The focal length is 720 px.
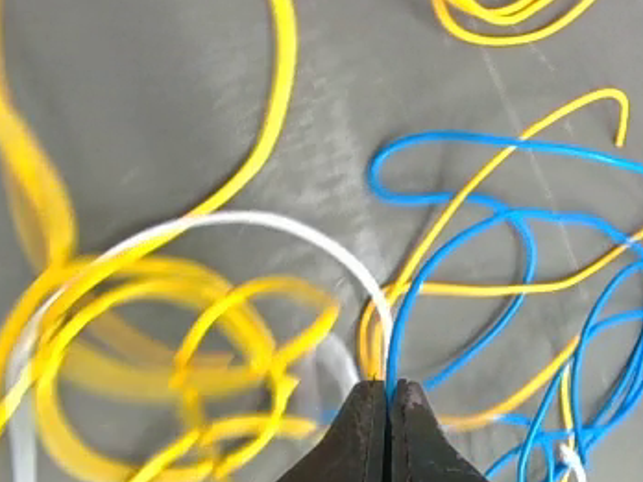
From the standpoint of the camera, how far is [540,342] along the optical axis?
213 mm

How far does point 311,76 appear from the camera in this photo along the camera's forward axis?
0.172 metres

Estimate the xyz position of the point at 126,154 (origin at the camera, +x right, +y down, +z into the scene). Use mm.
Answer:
(-41, -18, 158)

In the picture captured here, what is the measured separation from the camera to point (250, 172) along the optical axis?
169mm

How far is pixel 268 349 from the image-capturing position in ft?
0.584

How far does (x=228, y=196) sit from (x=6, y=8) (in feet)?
0.183

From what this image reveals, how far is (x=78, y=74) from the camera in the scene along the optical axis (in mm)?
152

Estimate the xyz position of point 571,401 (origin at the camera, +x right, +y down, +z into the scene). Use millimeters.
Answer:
(80, 51, 221)

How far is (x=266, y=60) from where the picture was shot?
16.7cm

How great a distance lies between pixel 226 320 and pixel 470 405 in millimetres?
80

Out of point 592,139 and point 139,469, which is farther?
point 592,139

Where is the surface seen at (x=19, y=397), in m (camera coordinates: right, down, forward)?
(-0.064, 0.034, 0.157)

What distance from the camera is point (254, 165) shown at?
0.555ft

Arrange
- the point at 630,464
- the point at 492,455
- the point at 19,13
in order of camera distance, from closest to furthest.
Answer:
the point at 19,13 → the point at 492,455 → the point at 630,464

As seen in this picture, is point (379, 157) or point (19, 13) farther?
point (379, 157)

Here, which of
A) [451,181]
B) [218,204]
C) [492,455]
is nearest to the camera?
[218,204]

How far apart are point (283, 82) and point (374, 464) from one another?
0.100 meters

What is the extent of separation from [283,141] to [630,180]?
113 mm

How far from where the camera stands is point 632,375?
231 millimetres

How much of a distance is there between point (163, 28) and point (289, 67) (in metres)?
0.028

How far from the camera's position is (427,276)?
193 mm

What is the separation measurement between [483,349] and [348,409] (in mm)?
90

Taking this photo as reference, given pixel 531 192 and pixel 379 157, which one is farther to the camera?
pixel 531 192
